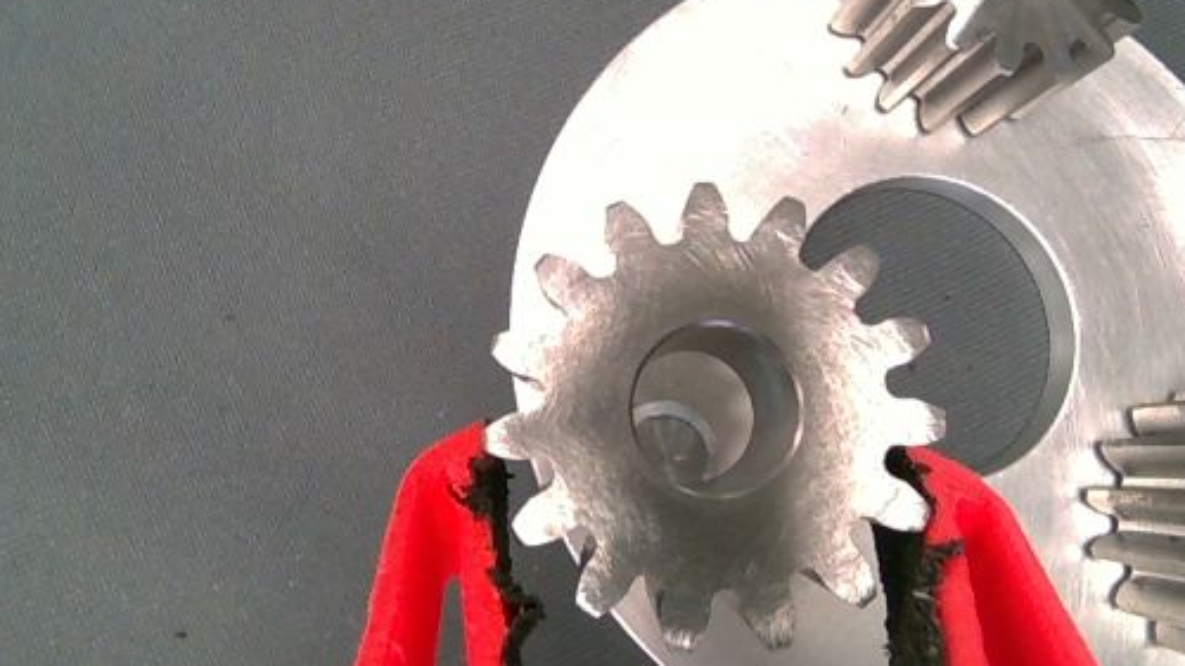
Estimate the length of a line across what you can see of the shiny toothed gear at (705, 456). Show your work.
Physical size ~ 3.6 cm
Endpoints: (672, 646), (744, 240)
Size in the image = sqrt((744 - 672)**2 + (646 - 240)**2) = 412 px
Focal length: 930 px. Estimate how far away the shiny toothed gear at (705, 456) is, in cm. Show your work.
Depth = focal length * physical size / size in the image = 930 * 3.6 / 412 = 8.1 cm
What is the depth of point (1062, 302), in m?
0.153
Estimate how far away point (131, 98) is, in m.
0.147
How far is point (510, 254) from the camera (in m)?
0.148
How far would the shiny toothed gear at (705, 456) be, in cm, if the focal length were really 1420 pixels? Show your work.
Depth = focal length * physical size / size in the image = 1420 * 3.6 / 412 = 12.4 cm
